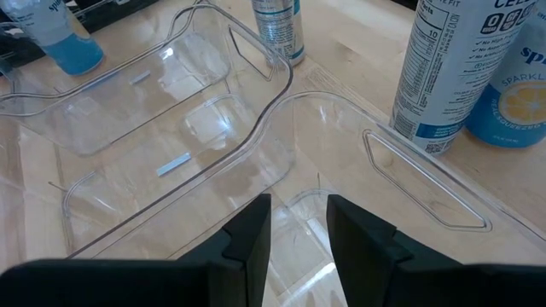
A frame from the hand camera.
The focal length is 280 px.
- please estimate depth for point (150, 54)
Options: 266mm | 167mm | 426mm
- 426mm
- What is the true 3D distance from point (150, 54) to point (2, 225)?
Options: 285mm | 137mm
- 285mm
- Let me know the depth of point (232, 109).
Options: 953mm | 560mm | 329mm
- 329mm
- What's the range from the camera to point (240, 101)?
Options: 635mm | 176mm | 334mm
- 334mm
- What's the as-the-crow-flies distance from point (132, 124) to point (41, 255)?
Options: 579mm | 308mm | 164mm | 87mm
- 164mm
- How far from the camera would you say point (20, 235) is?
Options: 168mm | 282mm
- 282mm
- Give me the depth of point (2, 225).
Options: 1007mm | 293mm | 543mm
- 293mm
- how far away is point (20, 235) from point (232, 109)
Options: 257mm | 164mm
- 257mm
